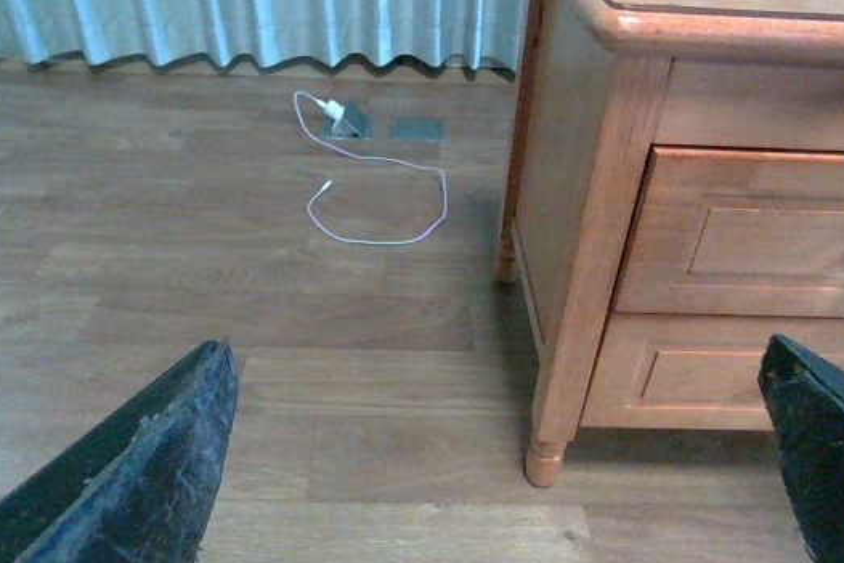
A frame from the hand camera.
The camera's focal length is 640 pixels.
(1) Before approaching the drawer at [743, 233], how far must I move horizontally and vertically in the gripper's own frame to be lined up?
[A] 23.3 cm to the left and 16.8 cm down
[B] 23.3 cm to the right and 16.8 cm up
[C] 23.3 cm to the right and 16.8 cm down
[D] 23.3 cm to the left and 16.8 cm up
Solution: [C]
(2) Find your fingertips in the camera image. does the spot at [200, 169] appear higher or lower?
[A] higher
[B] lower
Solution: [A]
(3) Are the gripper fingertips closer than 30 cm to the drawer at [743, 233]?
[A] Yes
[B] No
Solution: [B]
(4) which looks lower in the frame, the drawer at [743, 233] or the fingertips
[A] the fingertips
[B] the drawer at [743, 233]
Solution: [A]
